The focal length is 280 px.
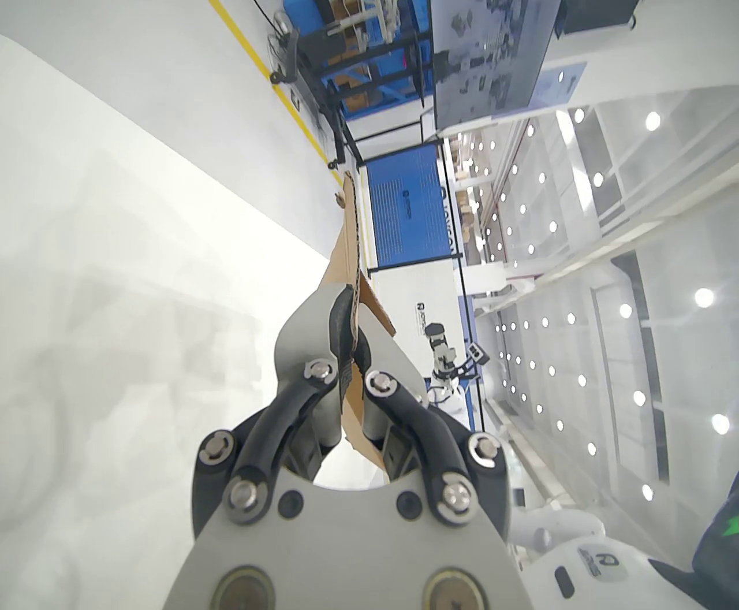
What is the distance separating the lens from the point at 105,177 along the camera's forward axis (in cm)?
18.5

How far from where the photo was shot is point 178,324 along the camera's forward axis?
235mm

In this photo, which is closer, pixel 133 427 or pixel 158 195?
pixel 133 427

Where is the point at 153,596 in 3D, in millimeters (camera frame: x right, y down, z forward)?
(-150, 214, 182)

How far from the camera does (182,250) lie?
0.248 m

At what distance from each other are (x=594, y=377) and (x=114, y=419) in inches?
237.26

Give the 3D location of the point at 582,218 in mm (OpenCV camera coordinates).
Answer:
(3230, -1289, 3739)

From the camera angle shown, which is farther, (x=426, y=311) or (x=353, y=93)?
(x=426, y=311)

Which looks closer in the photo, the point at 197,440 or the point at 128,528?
the point at 128,528

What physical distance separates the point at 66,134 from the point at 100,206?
1.87 inches

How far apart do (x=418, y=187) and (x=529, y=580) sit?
3.777 metres

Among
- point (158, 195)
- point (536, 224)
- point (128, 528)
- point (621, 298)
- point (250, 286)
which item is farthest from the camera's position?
point (536, 224)

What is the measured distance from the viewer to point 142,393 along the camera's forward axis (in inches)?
7.79

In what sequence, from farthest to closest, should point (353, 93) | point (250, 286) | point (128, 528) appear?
point (353, 93), point (250, 286), point (128, 528)

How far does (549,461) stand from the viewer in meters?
5.504

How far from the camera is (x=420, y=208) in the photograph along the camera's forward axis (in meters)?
3.540

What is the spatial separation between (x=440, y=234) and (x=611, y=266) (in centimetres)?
262.9

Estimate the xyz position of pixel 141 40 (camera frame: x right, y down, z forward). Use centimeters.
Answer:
(-73.8, -94.0, 85.9)

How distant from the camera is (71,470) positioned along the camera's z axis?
0.484 feet

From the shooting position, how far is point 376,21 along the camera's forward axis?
2091mm

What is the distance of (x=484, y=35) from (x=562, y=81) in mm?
1720

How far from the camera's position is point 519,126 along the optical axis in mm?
4258

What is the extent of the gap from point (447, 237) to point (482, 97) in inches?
59.12
